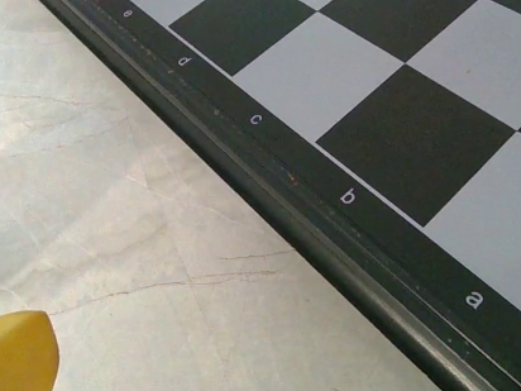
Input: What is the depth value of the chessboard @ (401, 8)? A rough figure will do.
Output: 17 cm
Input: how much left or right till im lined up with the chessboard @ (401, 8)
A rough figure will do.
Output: right by 4 cm
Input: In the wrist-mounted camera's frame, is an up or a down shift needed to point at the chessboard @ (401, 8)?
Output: up
